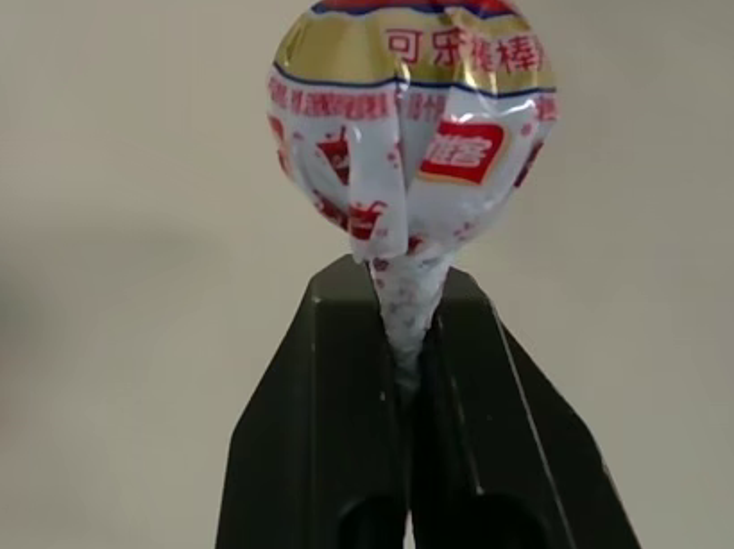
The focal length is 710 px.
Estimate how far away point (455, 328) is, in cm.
7.2
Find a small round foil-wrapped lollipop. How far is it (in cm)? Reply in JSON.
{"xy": [412, 104], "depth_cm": 6.6}
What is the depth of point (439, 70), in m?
0.067
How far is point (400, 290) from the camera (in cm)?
7.1
